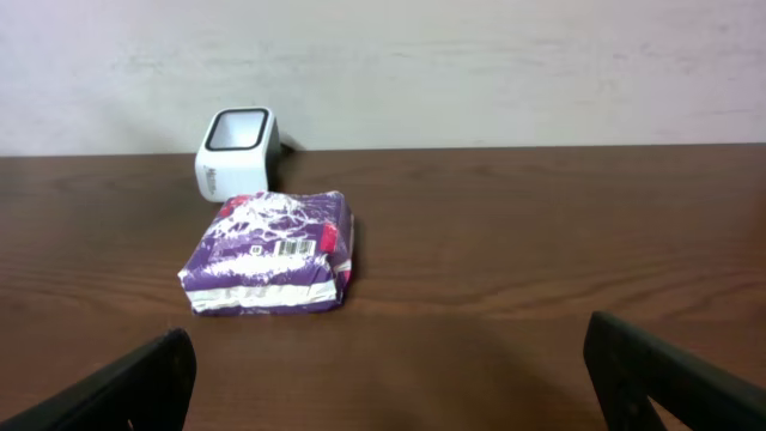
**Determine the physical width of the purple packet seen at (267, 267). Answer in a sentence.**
The width of the purple packet seen at (267, 267) is 12.9cm.

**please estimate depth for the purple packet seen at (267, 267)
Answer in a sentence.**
The purple packet seen at (267, 267) has a depth from the camera of 30.0cm.

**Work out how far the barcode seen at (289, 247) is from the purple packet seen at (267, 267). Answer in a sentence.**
The purple packet seen at (267, 267) lies at a distance from the barcode seen at (289, 247) of about 2.3cm.

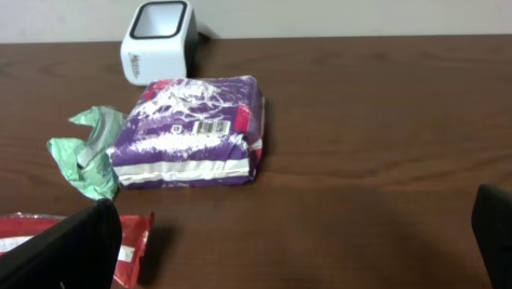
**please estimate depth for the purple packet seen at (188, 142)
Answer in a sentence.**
The purple packet seen at (188, 142) has a depth from the camera of 30.1cm.

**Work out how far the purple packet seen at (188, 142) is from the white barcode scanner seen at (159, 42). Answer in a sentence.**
The white barcode scanner seen at (159, 42) lies at a distance from the purple packet seen at (188, 142) of about 22.0cm.

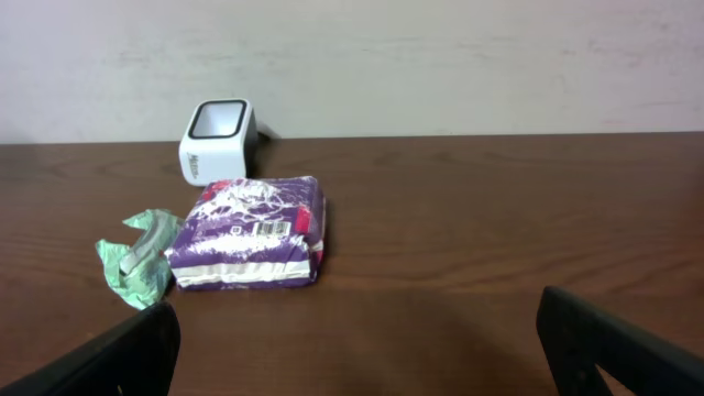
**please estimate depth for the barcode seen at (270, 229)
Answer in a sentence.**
The barcode seen at (270, 229) has a depth from the camera of 31.0cm.

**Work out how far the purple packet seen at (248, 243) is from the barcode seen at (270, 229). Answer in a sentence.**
The barcode seen at (270, 229) lies at a distance from the purple packet seen at (248, 243) of about 2.2cm.

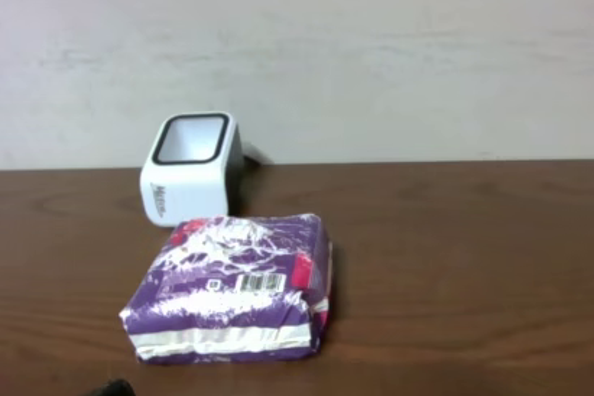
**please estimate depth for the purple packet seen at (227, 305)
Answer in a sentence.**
The purple packet seen at (227, 305) has a depth from the camera of 30.0cm.

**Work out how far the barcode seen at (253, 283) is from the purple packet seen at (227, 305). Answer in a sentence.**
The purple packet seen at (227, 305) lies at a distance from the barcode seen at (253, 283) of about 2.2cm.

